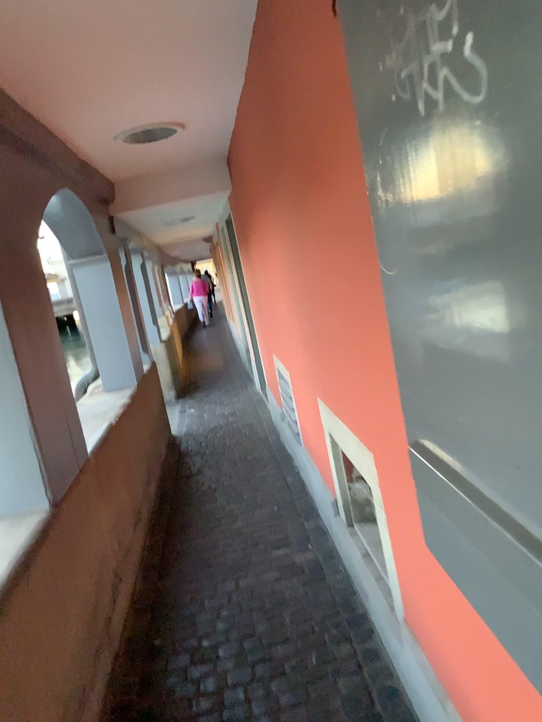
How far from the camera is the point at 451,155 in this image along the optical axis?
2.12 ft

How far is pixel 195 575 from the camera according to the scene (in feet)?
9.43

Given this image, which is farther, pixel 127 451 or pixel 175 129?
pixel 127 451

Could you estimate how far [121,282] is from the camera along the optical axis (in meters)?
4.41

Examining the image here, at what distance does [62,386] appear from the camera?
7.93ft

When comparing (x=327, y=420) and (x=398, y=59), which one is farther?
(x=327, y=420)

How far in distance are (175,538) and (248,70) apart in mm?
2426

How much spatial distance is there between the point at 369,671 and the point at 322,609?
1.42 feet

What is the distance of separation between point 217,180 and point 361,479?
3.19m

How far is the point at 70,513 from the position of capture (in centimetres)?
220

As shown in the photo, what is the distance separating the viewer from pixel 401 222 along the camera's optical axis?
0.86 metres

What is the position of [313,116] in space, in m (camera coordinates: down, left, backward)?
(-0.59, -0.11, -1.50)

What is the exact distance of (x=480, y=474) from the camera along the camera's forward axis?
743mm

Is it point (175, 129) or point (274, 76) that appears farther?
point (175, 129)

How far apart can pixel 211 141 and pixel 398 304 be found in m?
3.06

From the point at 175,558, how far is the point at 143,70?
90.6 inches

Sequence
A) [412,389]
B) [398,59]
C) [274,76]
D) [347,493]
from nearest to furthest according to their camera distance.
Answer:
[398,59] < [412,389] < [274,76] < [347,493]

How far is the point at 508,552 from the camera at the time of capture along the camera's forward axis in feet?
2.19

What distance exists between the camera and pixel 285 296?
285 cm

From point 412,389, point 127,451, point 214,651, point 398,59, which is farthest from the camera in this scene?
point 127,451

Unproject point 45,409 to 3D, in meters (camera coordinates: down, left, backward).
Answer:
(0.21, 0.83, -2.22)

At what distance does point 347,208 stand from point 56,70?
1.46 metres

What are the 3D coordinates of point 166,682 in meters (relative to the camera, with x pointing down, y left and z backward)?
(1.17, 0.36, -2.13)
